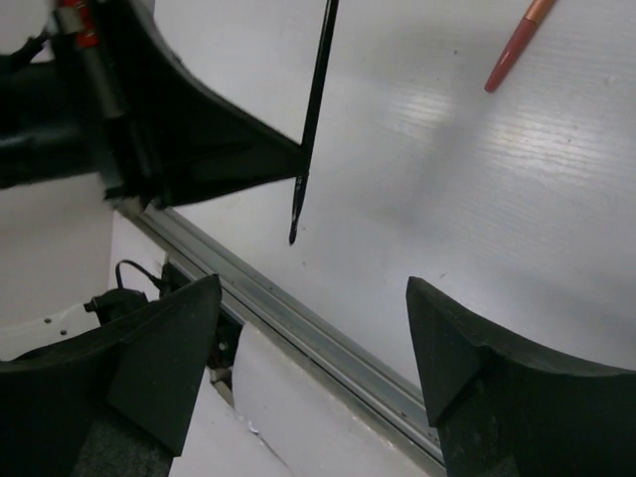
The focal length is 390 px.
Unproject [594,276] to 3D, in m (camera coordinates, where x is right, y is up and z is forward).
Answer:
(0.180, -0.028, 0.259)

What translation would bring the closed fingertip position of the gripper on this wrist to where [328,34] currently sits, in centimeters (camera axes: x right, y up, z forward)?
(0.7, 12.5, 5.4)

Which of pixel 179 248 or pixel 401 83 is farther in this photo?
pixel 179 248

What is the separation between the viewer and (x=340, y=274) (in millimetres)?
402

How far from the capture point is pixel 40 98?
0.169 meters

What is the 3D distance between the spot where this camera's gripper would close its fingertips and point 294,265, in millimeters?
298

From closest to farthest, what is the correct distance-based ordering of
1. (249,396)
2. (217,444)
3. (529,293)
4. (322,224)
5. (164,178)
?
(164,178), (529,293), (322,224), (249,396), (217,444)

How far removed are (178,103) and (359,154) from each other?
211 mm

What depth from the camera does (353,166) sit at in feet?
1.238

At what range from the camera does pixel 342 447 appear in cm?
41.6

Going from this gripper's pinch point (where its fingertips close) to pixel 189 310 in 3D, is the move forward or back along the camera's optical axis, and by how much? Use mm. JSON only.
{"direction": "back", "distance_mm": 33}

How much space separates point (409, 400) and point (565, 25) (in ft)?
1.072

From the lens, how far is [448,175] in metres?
0.317

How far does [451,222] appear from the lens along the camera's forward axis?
32.0cm

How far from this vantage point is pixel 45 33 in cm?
15.5

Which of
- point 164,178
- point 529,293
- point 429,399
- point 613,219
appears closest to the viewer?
point 429,399

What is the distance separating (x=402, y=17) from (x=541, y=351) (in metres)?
0.326

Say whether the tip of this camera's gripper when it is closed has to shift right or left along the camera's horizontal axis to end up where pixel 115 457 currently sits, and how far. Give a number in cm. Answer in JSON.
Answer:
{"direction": "left", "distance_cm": 3.7}

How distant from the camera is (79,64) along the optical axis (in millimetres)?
161

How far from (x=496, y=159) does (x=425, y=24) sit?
127mm

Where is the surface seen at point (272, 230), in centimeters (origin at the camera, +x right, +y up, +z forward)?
(-6.4, 0.7, 46.2)

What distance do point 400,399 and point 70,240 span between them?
635 mm

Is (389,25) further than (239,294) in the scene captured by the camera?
No

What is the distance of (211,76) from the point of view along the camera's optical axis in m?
0.510

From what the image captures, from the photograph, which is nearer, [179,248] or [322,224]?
[322,224]

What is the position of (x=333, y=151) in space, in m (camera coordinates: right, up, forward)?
(0.007, 0.084, 0.391)

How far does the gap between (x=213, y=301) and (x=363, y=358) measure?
28.8 centimetres
